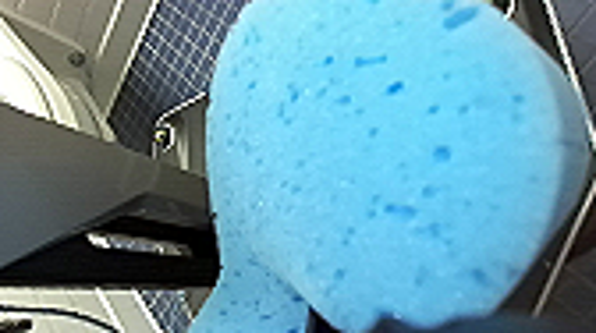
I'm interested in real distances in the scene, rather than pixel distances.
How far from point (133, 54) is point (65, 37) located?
20.7 cm

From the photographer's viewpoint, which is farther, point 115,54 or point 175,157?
point 115,54

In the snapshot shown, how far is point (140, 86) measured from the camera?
1091 millimetres

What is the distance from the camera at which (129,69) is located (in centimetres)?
112.4

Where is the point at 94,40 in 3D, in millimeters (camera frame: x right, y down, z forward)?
(-640, -422, 1007)

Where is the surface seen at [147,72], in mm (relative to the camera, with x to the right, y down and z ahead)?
(-495, -337, 1073)

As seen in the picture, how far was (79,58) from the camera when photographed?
990mm

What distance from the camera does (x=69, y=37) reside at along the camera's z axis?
955 mm

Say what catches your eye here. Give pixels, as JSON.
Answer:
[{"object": "sponge", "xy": [392, 161]}]

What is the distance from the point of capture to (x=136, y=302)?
3.387 ft

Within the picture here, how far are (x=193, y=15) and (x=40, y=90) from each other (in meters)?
0.505

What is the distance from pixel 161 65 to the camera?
103.6 centimetres

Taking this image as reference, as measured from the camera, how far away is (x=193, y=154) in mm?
568

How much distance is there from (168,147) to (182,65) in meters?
0.494

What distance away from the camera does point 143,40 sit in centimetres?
108.5

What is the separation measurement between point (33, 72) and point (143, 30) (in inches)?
20.86

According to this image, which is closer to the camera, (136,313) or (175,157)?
(175,157)
